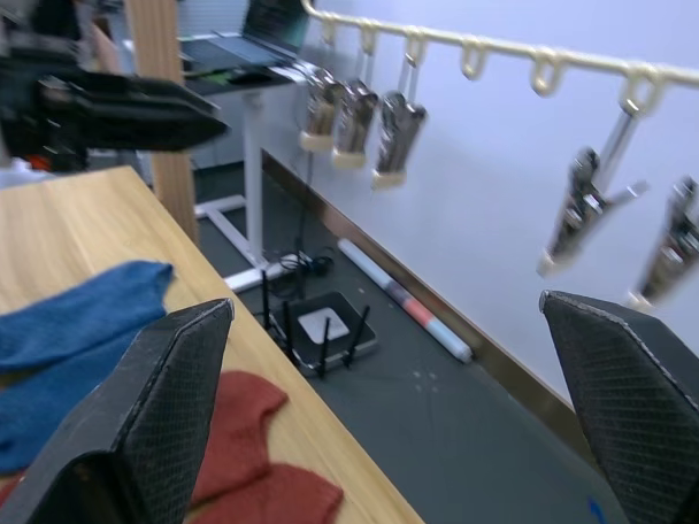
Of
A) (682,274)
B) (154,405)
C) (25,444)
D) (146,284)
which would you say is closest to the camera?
(154,405)

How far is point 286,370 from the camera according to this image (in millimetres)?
359

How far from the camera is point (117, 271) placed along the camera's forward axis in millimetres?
429

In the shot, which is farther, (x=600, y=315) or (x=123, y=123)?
(x=123, y=123)

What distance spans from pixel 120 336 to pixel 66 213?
20.5 cm

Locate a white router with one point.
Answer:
[323, 328]

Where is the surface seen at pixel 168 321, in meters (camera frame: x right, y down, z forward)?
(-0.035, 0.011, 0.086)

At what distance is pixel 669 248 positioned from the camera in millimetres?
207

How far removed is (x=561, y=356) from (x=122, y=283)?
41.0cm

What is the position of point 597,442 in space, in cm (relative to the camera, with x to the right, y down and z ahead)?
(4.6, 3.4, 8.3)

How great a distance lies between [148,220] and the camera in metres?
0.50

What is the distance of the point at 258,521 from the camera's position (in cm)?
26.8

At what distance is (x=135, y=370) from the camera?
0.07m

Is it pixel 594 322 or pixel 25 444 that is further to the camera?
pixel 25 444

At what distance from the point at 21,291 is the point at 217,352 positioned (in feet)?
1.31

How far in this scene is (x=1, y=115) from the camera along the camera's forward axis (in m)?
0.20

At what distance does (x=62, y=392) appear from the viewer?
0.32 meters

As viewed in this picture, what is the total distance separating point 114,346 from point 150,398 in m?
0.34
